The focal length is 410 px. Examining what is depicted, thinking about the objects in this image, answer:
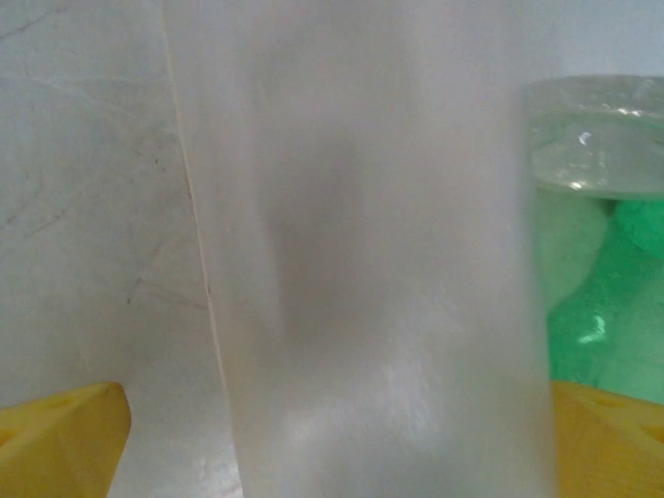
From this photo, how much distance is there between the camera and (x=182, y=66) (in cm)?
9.9

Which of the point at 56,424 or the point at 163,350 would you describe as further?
the point at 163,350

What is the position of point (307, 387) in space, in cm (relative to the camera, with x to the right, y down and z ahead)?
(-0.5, 3.8, 11.3)

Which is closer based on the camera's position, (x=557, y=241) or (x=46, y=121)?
(x=46, y=121)

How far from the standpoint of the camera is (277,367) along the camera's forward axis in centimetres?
11.1

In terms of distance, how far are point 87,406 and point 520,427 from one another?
12.2 centimetres

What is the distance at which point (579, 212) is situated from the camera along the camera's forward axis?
132mm

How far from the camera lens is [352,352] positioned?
0.376 feet

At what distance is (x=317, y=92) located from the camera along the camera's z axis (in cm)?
10.8

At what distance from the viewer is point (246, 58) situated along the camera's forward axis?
0.336 ft

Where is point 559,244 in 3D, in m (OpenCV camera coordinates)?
(0.076, -0.002, 0.132)

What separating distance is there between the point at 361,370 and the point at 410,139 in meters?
0.067

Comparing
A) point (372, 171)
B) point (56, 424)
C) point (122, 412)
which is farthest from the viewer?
point (372, 171)

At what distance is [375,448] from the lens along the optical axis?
0.386ft

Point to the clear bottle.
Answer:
[374,259]

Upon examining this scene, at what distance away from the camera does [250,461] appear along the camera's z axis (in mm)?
112

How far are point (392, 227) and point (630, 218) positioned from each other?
82mm

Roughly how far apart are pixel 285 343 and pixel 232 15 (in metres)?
0.086
